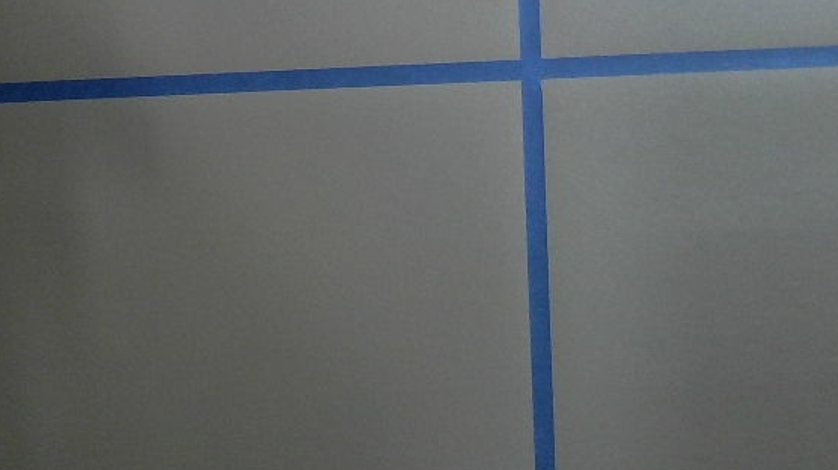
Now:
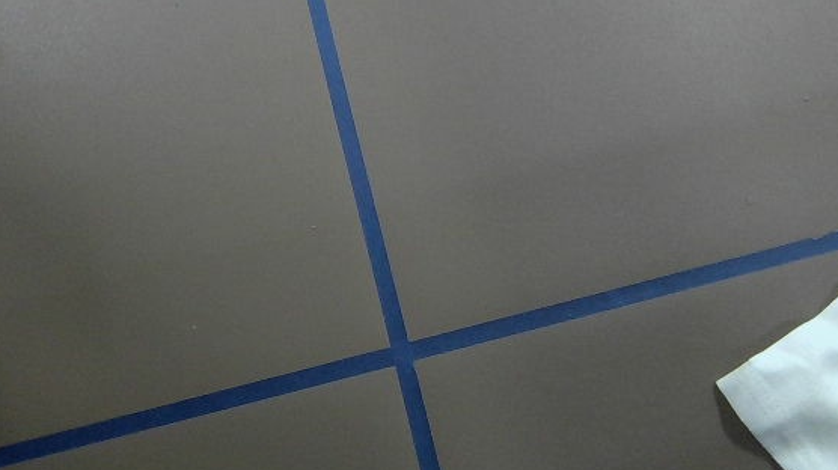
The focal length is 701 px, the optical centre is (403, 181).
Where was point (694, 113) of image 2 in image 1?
out of view
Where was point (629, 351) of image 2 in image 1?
[778, 117]
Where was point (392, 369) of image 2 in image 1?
[517, 83]
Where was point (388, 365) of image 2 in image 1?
[513, 78]
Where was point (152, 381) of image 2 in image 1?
[259, 44]
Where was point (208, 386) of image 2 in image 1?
[318, 60]
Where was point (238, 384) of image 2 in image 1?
[350, 65]
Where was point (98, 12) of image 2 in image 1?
out of view
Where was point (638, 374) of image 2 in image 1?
[781, 142]
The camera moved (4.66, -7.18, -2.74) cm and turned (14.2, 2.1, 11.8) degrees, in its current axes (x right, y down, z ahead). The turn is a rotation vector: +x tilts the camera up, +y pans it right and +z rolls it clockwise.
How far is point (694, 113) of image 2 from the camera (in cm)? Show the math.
Same point in image 1: out of view, so can't triangulate
Depth ≈ 39.8 cm
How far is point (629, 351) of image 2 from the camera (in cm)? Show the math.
Same point in image 1: (778, 117)
Lens distortion: small
Corrected for the turn = (778, 117) rotated by (-14.2, -2.1, -11.8) degrees = (741, 219)
Disparity in y = 219 − 351 = -132 px
Pixels from centre = 219 − 181 = 38 px
Depth = (focal length × move down − pixels from centre × move ahead) / disparity = (701 × (-7.18) − 38 × (-2.74)) / (-132) = (-5033.18 − (-104.12)) / (-132) = -4929.06 / (-132) = 37.3 cm
